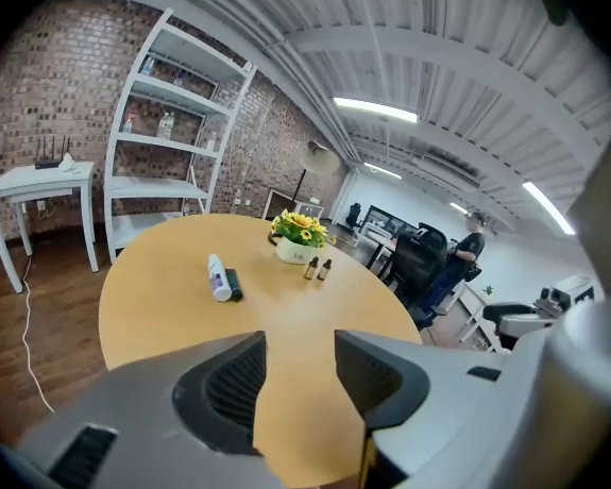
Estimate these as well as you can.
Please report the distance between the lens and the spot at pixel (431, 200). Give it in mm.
4309 millimetres
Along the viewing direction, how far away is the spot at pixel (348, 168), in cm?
566.9 centimetres
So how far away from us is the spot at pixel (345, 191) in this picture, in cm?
578.4 centimetres
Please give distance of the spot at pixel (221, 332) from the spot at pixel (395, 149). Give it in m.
4.808 metres
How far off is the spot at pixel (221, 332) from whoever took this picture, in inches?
9.6 inches
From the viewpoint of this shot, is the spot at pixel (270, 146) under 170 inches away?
Yes
